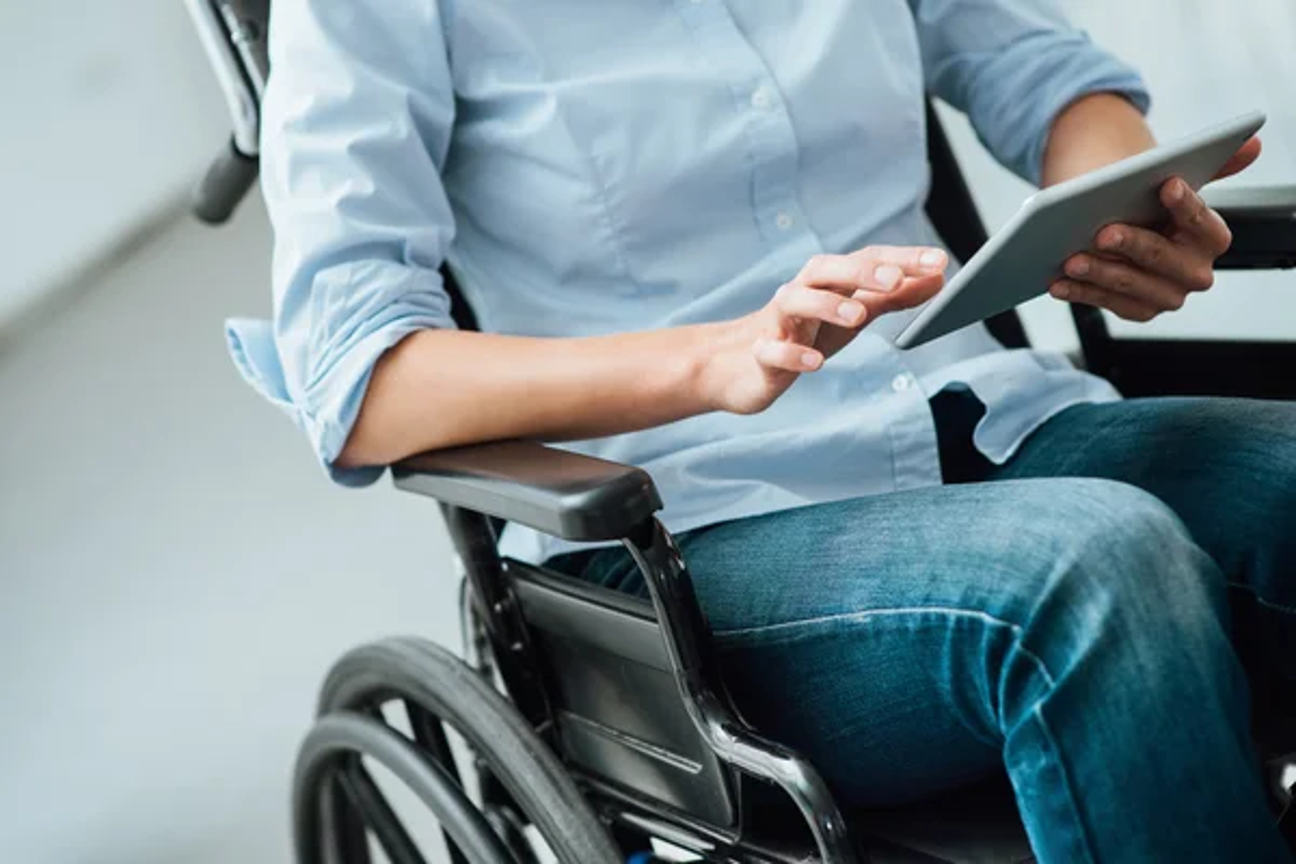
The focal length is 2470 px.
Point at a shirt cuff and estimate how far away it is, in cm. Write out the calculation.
Pixel: (329, 387)
Endpoints: (243, 376), (452, 327)
Size in pixels = sqrt((452 - 243)^2 + (376 - 327)^2) = 215 px
Physical size: about 12.7 cm
Distance from the camera = focal length * physical size / size in pixels = 2470 * 12.7 / 215 = 145.9 cm
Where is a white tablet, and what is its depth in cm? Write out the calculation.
Pixel: (1070, 230)
Endpoints: (897, 338), (1260, 113)
Size in pixels = sqrt((1260 - 897)^2 + (338 - 113)^2) = 427 px
Physical size: about 22.8 cm
Distance from the camera = focal length * physical size / size in pixels = 2470 * 22.8 / 427 = 131.9 cm
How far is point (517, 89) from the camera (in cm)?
151.8
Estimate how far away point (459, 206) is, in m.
1.576
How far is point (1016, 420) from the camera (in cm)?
158.1
